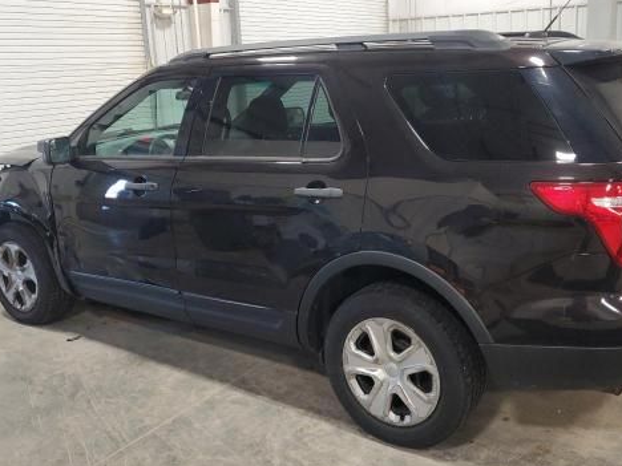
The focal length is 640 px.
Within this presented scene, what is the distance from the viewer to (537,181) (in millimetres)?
2112

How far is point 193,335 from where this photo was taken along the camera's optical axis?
3927 mm

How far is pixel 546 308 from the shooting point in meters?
2.17

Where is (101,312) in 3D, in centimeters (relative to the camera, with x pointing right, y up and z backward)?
(-140, -53, -441)

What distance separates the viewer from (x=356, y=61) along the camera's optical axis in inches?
102

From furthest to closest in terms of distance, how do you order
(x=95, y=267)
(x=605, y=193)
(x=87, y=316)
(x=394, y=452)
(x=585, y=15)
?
(x=585, y=15) > (x=87, y=316) > (x=95, y=267) > (x=394, y=452) > (x=605, y=193)

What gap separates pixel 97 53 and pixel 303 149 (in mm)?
5755

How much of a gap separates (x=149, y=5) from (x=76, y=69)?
1311 millimetres

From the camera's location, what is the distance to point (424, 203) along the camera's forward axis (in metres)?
2.34

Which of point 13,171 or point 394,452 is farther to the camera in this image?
point 13,171

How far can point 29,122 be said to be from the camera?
7089 mm

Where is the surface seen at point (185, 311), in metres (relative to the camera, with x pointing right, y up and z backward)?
(-0.63, -0.39, -3.30)

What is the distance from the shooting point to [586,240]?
6.76 feet

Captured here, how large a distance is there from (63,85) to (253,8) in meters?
3.40

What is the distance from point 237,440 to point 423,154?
1458 mm

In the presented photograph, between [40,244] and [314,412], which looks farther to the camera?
[40,244]

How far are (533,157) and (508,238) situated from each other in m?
0.29

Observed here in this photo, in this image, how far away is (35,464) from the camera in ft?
9.05

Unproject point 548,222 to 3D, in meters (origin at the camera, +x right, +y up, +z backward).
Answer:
(0.79, 0.04, -2.10)

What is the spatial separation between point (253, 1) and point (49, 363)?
7220 millimetres

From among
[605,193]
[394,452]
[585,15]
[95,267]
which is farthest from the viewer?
[585,15]

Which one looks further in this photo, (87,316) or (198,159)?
(87,316)

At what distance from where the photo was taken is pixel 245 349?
3.68 m
